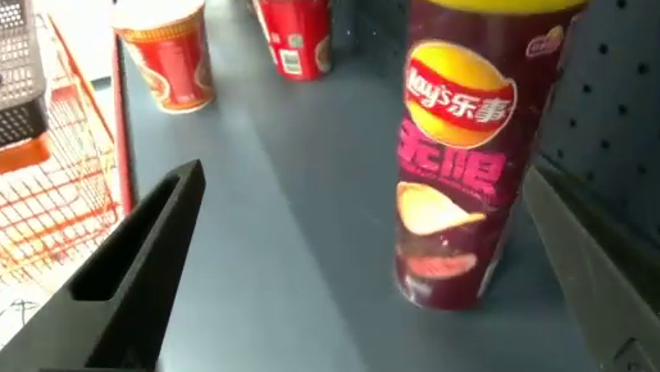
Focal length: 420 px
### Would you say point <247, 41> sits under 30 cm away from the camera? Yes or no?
no

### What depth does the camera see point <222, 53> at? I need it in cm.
That's 57.1 cm.

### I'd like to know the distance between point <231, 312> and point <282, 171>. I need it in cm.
Approximately 15.2 cm.

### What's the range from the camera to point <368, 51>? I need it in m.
The depth is 0.514 m.

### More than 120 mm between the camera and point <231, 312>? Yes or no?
yes

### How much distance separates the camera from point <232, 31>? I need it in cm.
60.7 cm from the camera.

